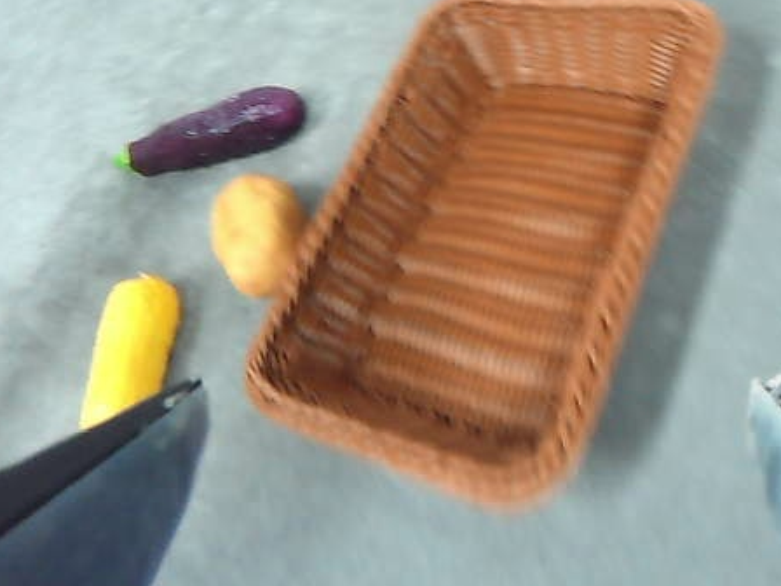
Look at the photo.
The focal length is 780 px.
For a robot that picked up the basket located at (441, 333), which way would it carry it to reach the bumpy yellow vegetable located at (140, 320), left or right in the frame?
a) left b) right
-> a
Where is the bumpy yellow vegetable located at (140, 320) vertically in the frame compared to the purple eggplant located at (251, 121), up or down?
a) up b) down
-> b
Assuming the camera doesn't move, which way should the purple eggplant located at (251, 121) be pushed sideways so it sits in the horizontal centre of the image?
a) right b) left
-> a
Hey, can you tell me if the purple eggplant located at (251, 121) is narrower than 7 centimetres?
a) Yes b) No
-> a
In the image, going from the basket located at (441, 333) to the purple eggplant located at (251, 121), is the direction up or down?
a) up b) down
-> a
